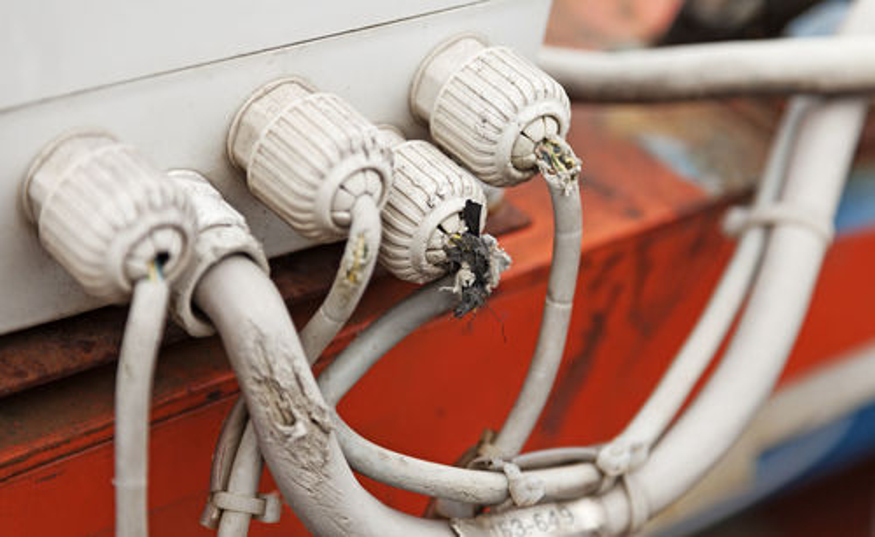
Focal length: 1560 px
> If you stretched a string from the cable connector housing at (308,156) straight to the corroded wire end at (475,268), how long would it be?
54 millimeters
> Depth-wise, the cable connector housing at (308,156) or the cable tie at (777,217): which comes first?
The cable connector housing
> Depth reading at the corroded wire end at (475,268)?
423 millimeters
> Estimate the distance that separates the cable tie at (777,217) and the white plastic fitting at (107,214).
262 millimeters
